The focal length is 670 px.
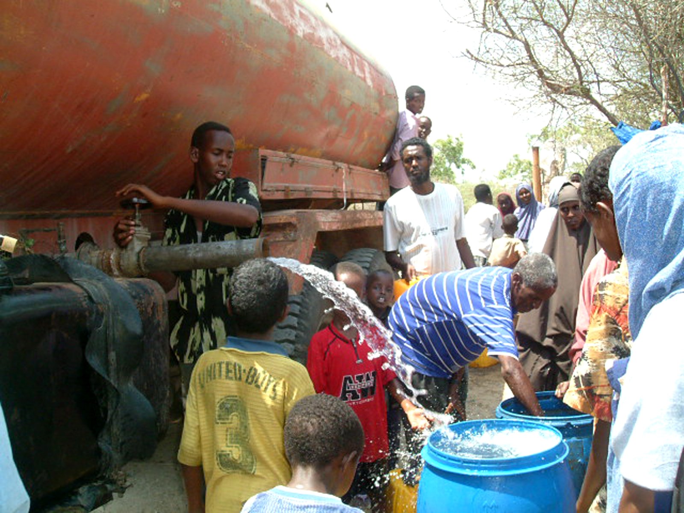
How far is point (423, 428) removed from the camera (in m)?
2.76

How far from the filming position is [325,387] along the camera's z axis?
2.85 m

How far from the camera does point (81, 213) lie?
294 cm

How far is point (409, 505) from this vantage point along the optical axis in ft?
8.85

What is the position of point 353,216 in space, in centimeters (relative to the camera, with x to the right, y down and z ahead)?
(8, -27, 464)

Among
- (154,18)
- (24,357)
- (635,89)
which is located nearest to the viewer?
(24,357)

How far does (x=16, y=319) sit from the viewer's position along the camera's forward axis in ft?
4.99

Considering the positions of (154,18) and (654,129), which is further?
(154,18)

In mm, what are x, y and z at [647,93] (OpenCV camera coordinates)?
(3751, -1995, 8188)

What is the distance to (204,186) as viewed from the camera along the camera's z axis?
2.84 meters

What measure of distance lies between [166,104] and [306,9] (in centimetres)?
150

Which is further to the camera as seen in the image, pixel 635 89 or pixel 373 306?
pixel 635 89

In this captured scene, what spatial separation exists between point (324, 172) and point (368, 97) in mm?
939

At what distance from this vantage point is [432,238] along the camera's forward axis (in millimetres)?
4578

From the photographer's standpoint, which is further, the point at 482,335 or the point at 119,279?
the point at 482,335

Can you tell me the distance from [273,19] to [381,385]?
1923 millimetres

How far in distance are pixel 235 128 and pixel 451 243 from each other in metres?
1.89

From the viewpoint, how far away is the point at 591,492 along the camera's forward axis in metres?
2.36

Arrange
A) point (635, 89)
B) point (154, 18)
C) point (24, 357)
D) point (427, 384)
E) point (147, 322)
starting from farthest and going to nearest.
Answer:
point (635, 89)
point (427, 384)
point (154, 18)
point (147, 322)
point (24, 357)

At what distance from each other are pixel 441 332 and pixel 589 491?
0.94m

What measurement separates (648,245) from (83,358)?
1.35 metres

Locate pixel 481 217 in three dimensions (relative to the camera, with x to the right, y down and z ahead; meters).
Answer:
(1.66, -0.46, 7.98)

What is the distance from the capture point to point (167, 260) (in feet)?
8.09
